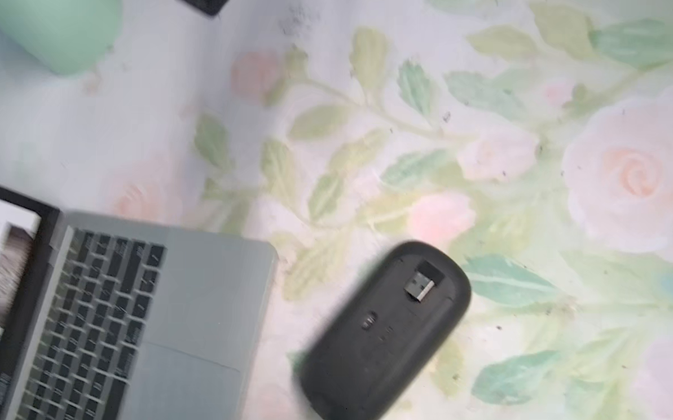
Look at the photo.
As for the spot at pixel [13, 79] and the black oval mouse seen at [386, 335], the farther away is the spot at pixel [13, 79].
The straight-line distance between the black oval mouse seen at [386, 335] and the spot at pixel [289, 234] is 98 millimeters.
The depth at the spot at pixel [342, 153] is 279 millimeters.
The distance of the wireless mouse receiver seen at [423, 285] from the spot at pixel [628, 182] is about 127 millimeters.
The wireless mouse receiver seen at [423, 285] appears at a camera distance of 214 millimeters.
Between the spot at pixel [217, 391] and the spot at pixel [395, 168], the one that comes first in depth is the spot at pixel [217, 391].
